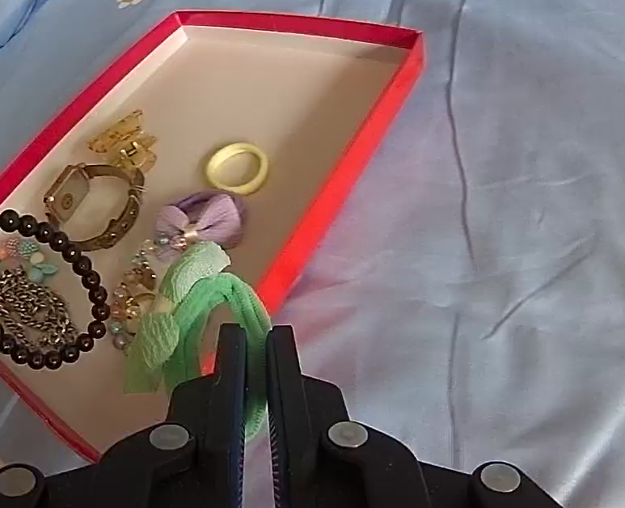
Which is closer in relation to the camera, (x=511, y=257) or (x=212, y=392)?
(x=212, y=392)

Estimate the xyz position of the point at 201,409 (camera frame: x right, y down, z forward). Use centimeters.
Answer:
(-2.0, 3.0, 8.9)

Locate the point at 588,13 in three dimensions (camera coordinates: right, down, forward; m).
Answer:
(0.215, -0.173, 0.302)

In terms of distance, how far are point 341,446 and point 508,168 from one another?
0.213 metres

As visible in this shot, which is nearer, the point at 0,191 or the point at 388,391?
the point at 388,391

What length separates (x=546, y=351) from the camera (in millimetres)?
183

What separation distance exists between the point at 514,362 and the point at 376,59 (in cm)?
21.2

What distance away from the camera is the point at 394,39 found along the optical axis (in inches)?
11.38

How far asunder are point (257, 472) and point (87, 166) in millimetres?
210

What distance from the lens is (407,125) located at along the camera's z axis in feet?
0.951

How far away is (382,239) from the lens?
0.235 metres

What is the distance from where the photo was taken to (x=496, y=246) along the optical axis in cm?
22.1

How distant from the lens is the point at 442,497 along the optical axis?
7.4 cm

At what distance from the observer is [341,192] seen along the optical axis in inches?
9.32

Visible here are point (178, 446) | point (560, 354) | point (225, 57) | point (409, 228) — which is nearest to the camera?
point (178, 446)

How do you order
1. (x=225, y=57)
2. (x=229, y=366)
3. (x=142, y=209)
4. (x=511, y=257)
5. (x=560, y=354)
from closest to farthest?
(x=229, y=366)
(x=560, y=354)
(x=511, y=257)
(x=142, y=209)
(x=225, y=57)

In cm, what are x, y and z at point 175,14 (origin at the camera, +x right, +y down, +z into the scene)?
(-10.8, -19.4, 36.0)

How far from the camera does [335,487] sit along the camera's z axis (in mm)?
76

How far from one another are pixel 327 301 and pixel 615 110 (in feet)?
0.672

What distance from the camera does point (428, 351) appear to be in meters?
0.195

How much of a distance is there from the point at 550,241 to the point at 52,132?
12.35 inches

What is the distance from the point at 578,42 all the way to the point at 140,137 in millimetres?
300

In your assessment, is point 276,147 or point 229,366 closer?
point 229,366
